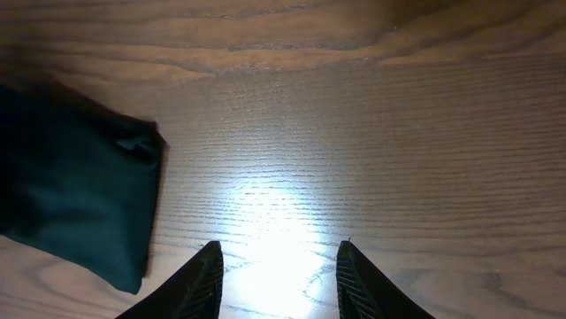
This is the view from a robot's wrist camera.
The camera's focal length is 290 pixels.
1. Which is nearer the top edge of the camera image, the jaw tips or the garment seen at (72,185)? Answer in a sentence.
The garment seen at (72,185) is closer to the top edge than the jaw tips.
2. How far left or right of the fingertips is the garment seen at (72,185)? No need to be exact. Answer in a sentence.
In the left-right direction, the garment seen at (72,185) is displaced from the claw by 0.20 m left.
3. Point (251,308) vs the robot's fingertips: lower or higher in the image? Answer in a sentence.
In the image, point (251,308) appears lower than the robot's fingertips.
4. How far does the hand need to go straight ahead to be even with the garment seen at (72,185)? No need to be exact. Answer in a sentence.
For the fingertips to be even with the garment seen at (72,185), the arm must advance 0.17 m.
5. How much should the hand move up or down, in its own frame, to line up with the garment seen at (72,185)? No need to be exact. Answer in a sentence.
The TCP, moving up or down in the gripper's frame to center on the garment seen at (72,185), needs to go 0.07 m down.
